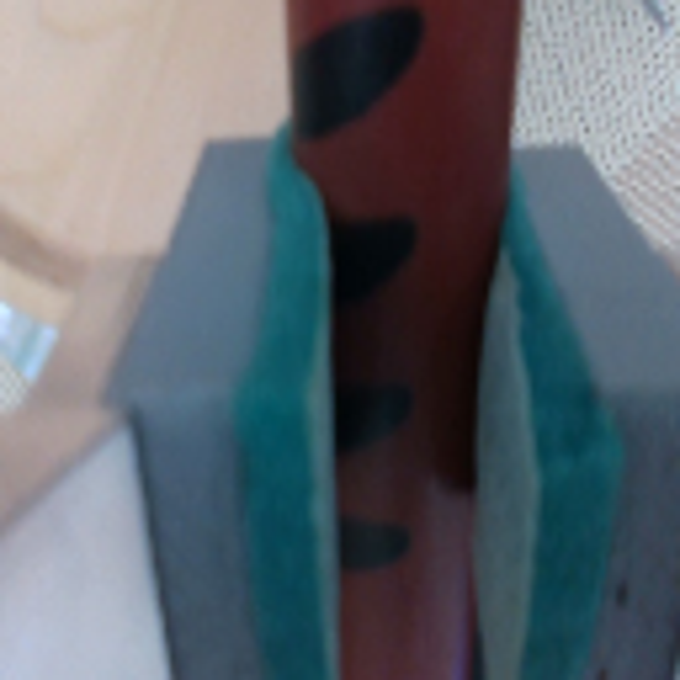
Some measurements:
Question: How far is it from point (262, 61) over to point (576, 39) (centimeters)? Roughly is fine.
Answer: 7 centimetres

Question: What's the depth to point (576, 39) (centimeters)? Roughly is fine.
Answer: 16 centimetres

Question: Guess how far point (262, 61) is from the lens. Use centimeters. Roughly is fine.
Answer: 15 centimetres

Question: Would point (177, 119) be more than 30 centimetres from the camera in this shot? True or false?
Answer: False

Question: What distance is point (618, 172) from the camera at (centimeters)? Roughly is fine.
Answer: 17 centimetres

Question: Quick check: how far is point (555, 29) from point (640, 204) (centimeters)? Roughly is fine.
Answer: 4 centimetres

